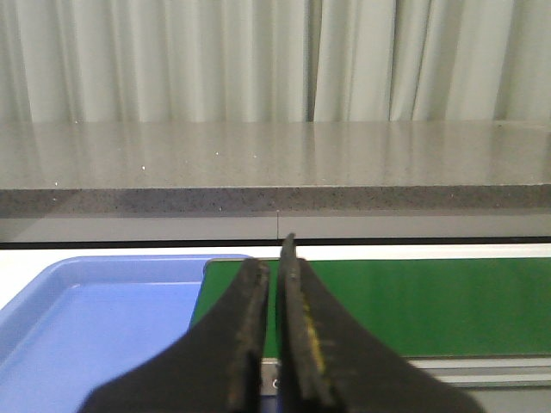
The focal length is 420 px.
**Tell me the distance between the camera and the blue tray seen at (95, 327). Give it in m.**
0.450 m

**From where this photo was taken, how far away is point (98, 93)? Give it in m.**
1.177 m

**If you stretched a string from point (134, 62) straight to the blue tray seen at (95, 327), how long would it be? Give it in m.**
0.865 m

**please estimate depth for point (115, 184)
Give it in m.**
0.627 m

**Point (492, 306) is how far from the camera? Give it in m.**
0.363 m

**Now find how far point (250, 90) is from point (327, 350). Give it in m.**
1.140 m

**Measure the straight-line distance from point (492, 306) to point (98, 93). Give it in m.**
1.118 m

**how far away is point (250, 90) from the camera in this shot
Give it in m.**
1.169 m

